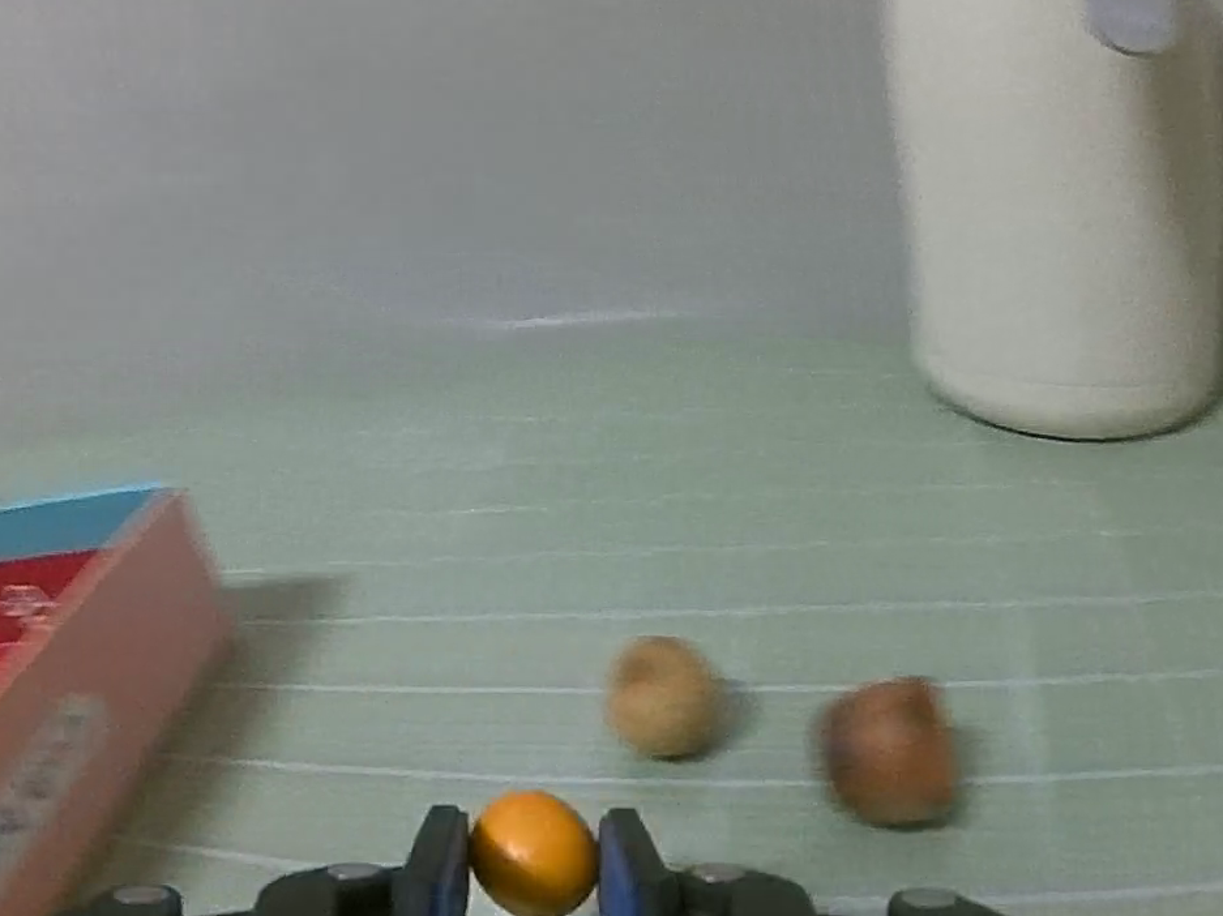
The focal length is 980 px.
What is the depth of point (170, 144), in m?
0.492
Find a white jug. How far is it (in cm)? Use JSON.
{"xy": [1059, 146], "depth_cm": 25.2}
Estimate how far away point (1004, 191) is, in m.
0.273
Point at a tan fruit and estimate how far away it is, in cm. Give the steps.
Position in the image: (663, 694)
Edges: (665, 637), (665, 758)
Span in pixels = 758 − 637 = 121 px
Real span ≈ 2.8 cm
Depth = focal length × real span ÷ span in pixels = 980 × 2.8 ÷ 121 = 22.7 cm
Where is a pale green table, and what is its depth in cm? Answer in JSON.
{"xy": [949, 549], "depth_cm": 27.2}
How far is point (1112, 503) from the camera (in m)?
0.271
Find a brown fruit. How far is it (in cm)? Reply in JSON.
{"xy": [893, 750], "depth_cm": 17.4}
